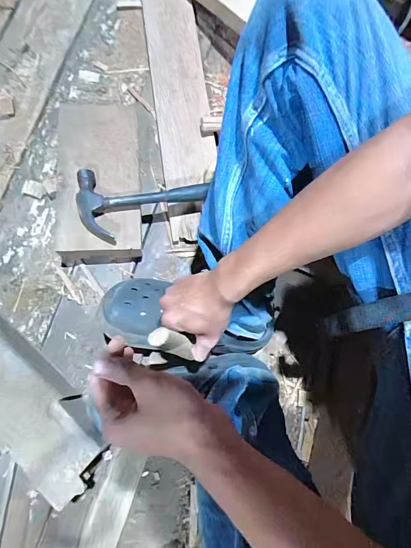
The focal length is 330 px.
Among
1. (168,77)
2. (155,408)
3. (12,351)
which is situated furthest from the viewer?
(168,77)

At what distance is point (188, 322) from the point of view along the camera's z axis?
383 millimetres

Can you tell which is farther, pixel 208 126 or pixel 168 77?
pixel 168 77

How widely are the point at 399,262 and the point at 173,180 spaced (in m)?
0.44

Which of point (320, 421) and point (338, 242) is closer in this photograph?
point (338, 242)

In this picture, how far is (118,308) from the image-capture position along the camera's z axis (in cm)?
48.2

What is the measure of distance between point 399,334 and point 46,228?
58.9 centimetres

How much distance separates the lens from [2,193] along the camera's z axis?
0.64m

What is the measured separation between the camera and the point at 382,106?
11.70 inches

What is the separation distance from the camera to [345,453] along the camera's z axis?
0.43 m

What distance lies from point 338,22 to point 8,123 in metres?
0.67

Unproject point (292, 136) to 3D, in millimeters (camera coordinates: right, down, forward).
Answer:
(89, -142, 341)

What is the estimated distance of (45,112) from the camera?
691mm

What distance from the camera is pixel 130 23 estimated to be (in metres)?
0.75

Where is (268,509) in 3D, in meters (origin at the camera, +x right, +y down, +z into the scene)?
(0.038, 0.142, 0.199)

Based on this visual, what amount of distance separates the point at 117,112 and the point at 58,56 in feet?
0.85

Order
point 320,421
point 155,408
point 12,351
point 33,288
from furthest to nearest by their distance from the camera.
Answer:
point 33,288
point 320,421
point 12,351
point 155,408

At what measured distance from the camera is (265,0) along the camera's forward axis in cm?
30.3

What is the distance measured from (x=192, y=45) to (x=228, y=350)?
0.65 meters

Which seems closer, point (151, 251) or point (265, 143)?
point (265, 143)

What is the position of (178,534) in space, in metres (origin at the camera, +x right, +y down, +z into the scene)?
(-0.040, 0.394, 0.501)

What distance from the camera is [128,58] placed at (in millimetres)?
724

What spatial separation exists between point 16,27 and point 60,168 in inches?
17.10
